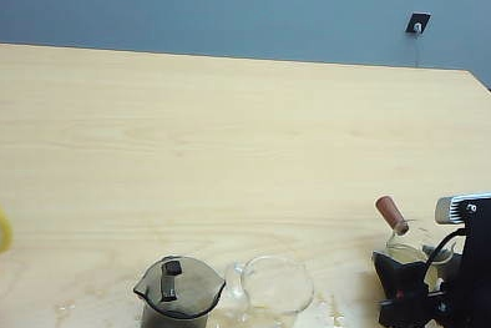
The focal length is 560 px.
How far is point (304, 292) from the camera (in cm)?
53.2
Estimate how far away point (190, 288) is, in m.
0.431
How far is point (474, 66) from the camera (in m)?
2.726
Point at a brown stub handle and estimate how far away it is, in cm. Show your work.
Location: (386, 207)
Endpoints: (380, 197), (404, 232)
Size in pixels = √((404 − 380)² + (232 − 197)²) = 42 px
True size ≈ 4.4 cm
Depth = focal length × true size ÷ size in pixels = 560 × 4.4 ÷ 42 = 58.7 cm
